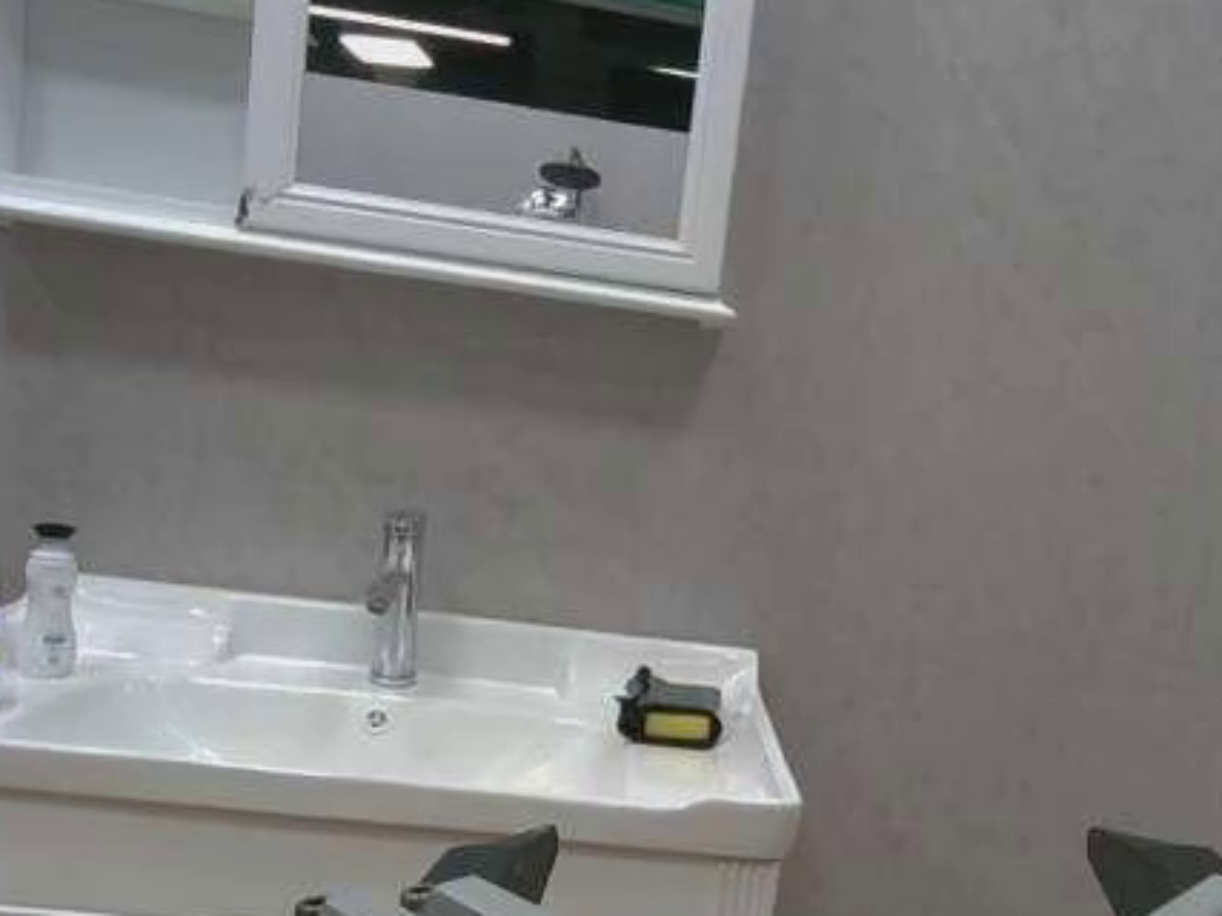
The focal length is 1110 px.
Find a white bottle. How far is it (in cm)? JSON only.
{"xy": [50, 639], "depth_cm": 102.8}
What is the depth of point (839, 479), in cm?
127.0
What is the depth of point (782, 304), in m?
1.228
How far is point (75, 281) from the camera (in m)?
1.142
